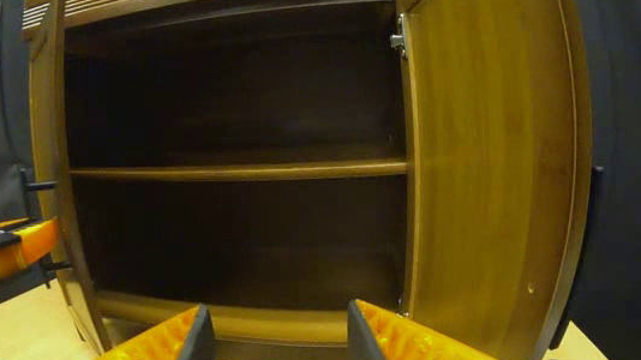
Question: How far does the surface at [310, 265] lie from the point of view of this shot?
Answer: ~86.1 cm.

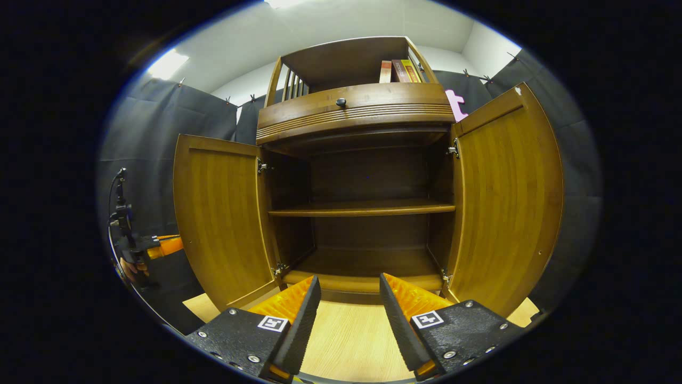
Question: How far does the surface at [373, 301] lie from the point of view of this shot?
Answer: ~52.4 cm.

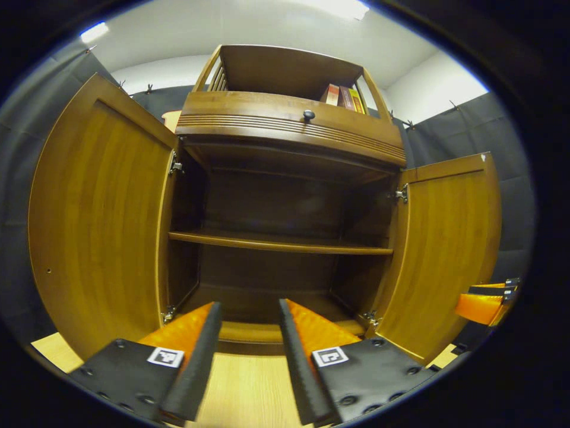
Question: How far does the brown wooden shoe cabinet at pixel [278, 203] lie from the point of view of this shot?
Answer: ~73.6 cm.

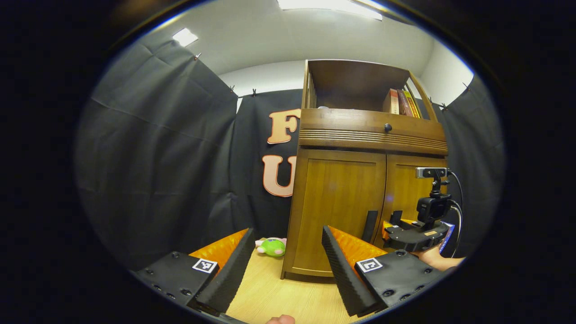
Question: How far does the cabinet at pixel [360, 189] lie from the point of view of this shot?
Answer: ~38.9 cm.

